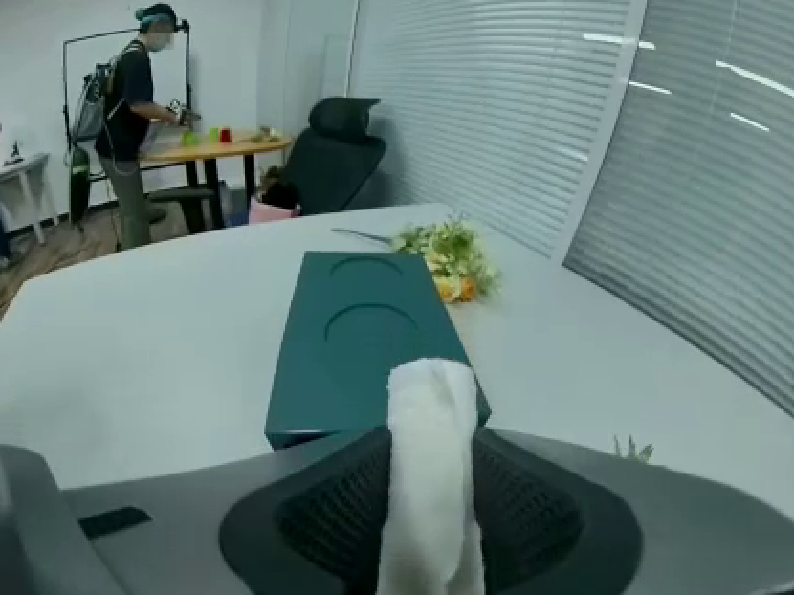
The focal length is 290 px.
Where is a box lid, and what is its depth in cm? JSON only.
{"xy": [358, 337], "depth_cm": 23.8}
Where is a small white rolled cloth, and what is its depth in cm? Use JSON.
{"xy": [429, 490], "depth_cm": 9.5}
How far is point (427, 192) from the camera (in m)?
0.924
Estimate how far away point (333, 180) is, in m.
0.953
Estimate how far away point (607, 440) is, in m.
0.255
